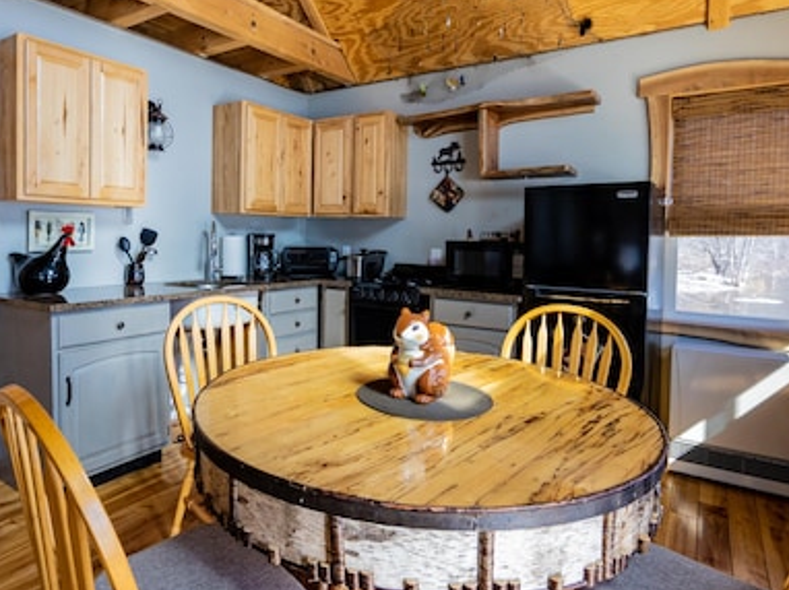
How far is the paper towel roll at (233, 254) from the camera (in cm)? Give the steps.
Edges: (233, 233), (233, 279)
Actual size ≈ 32.8 cm
Size in pixels = 279 - 233 = 46 px
Focal length ≈ 550 px
Distance from the camera = focal length * actual size / size in pixels = 550 * 32.8 / 46 = 392.2 cm
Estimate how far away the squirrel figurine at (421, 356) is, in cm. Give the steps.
Edges: (423, 310), (422, 403)
Actual size ≈ 24.1 cm
Size in pixels = sqrt((423 - 422)^2 + (403 - 310)^2) = 93 px
Distance from the camera = focal length * actual size / size in pixels = 550 * 24.1 / 93 = 142.5 cm
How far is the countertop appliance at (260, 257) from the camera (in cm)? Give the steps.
Edges: (261, 232), (262, 281)
Actual size ≈ 36.2 cm
Size in pixels = sqrt((262 - 261)^2 + (281 - 232)^2) = 49 px
Distance from the camera = focal length * actual size / size in pixels = 550 * 36.2 / 49 = 406.3 cm
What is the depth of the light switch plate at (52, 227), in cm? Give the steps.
Edges: (26, 231), (95, 231)
Actual size ≈ 36.8 cm
Size in pixels = 95 - 26 = 69 px
Distance from the camera = focal length * actual size / size in pixels = 550 * 36.8 / 69 = 293.3 cm
